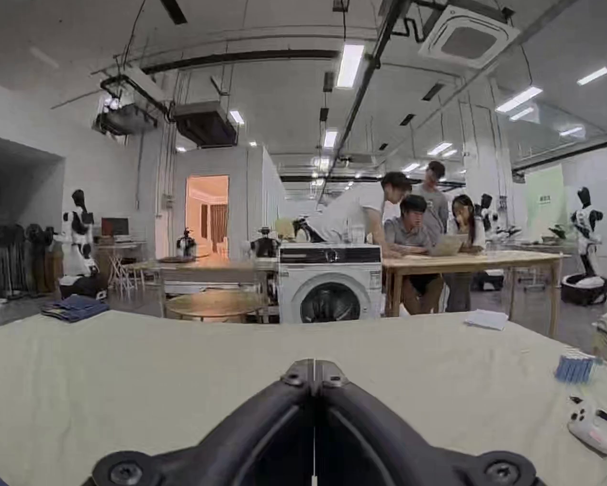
how much farther is point (496, 196) compared to point (301, 266)
In m, please. -> 3.94
How far does point (134, 93) sit from point (73, 235)? In m, please. -> 3.59
Estimate the camera's range to point (73, 235). In m, please. -> 2.86
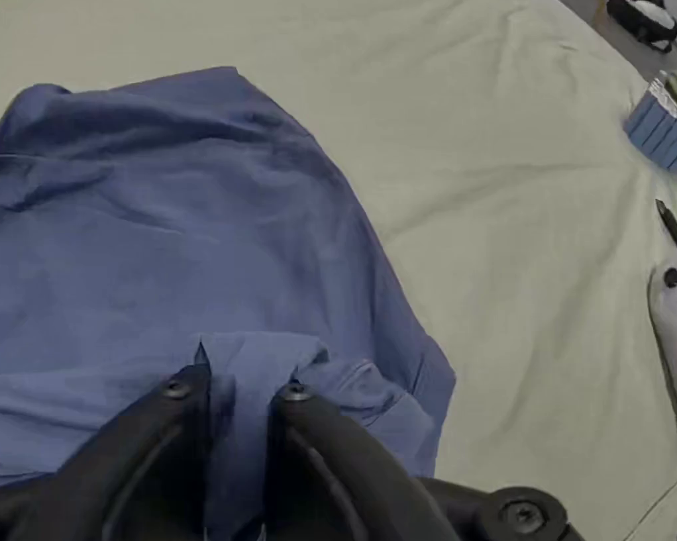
how much farther is point (54, 18) compared to point (147, 308)
In m, please. -> 0.13
How far does point (54, 18) sit from point (107, 398)? In m, please. -> 0.48
Estimate the camera's range to point (107, 398). In m, please. -> 0.12
